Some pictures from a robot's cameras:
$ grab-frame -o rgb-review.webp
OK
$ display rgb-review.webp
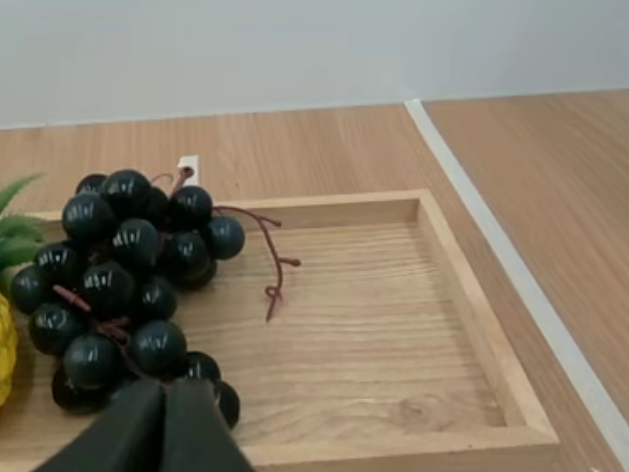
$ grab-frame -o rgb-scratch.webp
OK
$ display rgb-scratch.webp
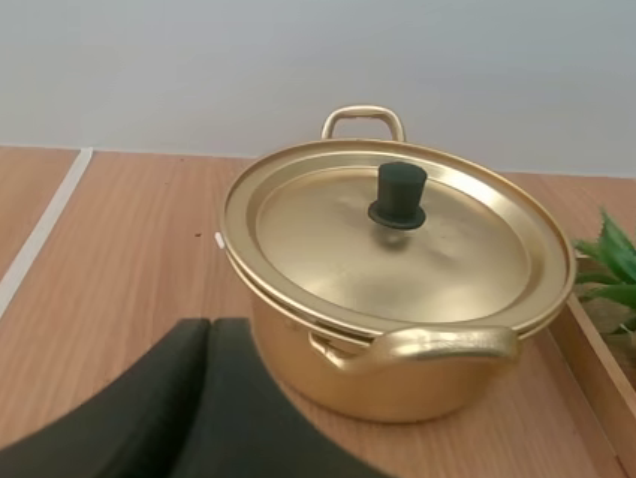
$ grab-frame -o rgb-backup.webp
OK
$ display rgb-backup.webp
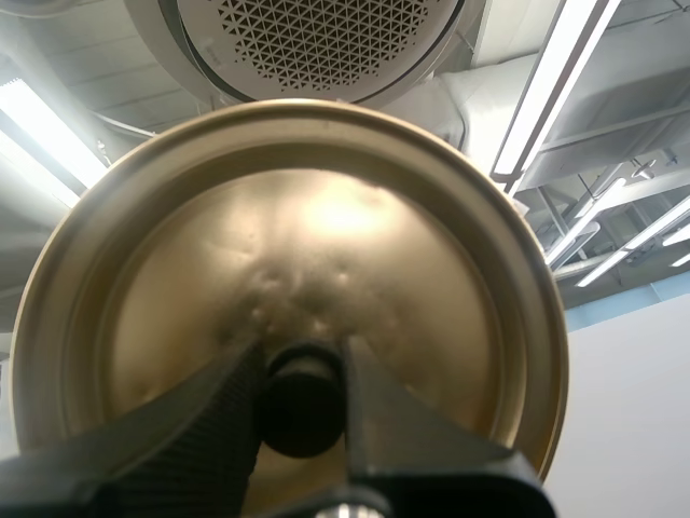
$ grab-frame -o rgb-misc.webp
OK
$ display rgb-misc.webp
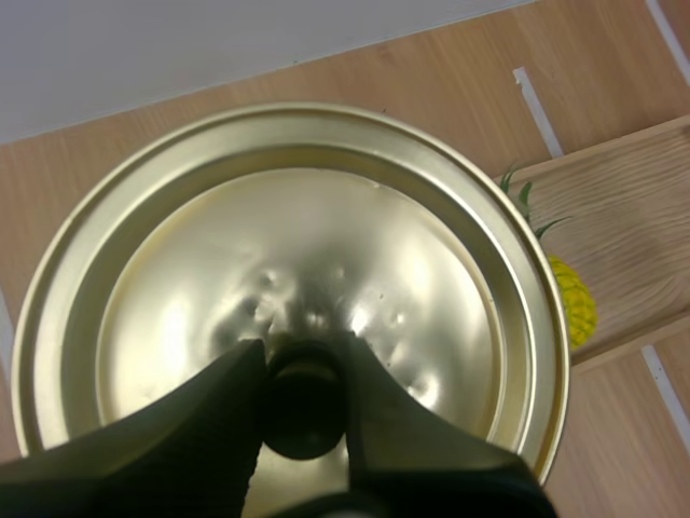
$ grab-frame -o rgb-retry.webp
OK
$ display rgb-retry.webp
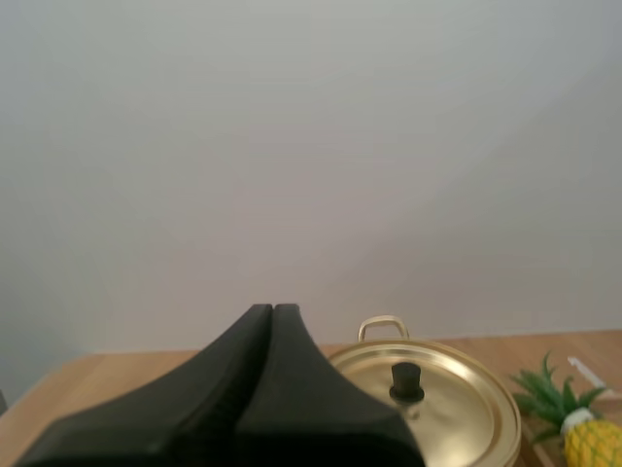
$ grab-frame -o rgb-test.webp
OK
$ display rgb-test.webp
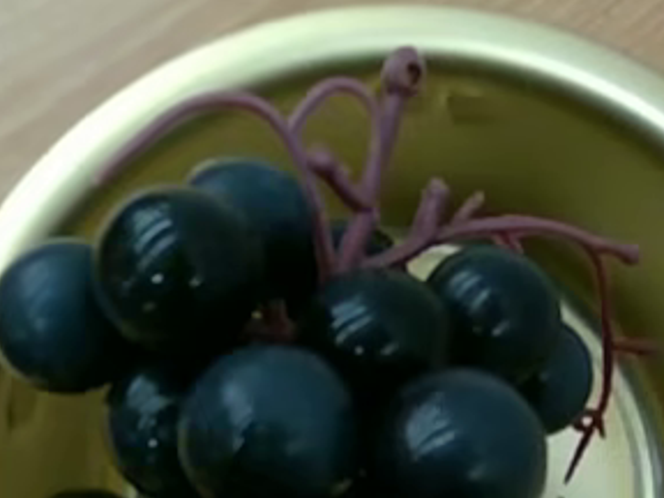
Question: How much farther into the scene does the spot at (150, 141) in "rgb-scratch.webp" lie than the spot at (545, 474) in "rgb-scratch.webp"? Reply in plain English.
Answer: I'd say 0.210 meters.

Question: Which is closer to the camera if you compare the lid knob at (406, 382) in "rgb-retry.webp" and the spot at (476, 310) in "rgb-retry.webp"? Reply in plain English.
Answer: Pretty sure it's the lid knob at (406, 382) in "rgb-retry.webp".

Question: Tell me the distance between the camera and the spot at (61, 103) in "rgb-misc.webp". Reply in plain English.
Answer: Looks like 0.308 meters.

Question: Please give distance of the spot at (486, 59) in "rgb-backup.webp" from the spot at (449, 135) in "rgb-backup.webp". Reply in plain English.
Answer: Roughly 0.522 meters in a straight line.

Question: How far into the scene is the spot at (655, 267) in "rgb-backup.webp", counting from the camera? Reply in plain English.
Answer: Somewhere near 5.345 meters.

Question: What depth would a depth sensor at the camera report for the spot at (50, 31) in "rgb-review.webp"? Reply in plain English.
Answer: It's 0.421 meters away.

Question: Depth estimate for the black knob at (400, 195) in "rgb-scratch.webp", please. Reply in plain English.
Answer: About 0.276 meters from the camera.

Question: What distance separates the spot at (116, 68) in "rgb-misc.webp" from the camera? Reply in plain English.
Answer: About 0.322 meters.

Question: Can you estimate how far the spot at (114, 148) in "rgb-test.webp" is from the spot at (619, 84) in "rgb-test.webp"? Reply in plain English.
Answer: Around 0.090 meters, point to point.

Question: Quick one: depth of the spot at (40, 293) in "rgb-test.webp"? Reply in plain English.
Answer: About 0.114 meters.

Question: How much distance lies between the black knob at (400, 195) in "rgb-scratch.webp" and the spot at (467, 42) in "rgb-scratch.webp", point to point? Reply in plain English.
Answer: Around 0.223 meters.

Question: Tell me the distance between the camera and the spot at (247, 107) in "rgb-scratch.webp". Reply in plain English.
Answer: That's 0.463 meters.

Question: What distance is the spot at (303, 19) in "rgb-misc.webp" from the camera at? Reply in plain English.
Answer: Looks like 0.346 meters.

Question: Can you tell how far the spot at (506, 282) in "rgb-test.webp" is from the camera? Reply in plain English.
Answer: The spot at (506, 282) in "rgb-test.webp" sits about 0.120 meters away.

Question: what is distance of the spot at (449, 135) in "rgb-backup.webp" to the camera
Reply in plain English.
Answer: Close to 2.102 meters.

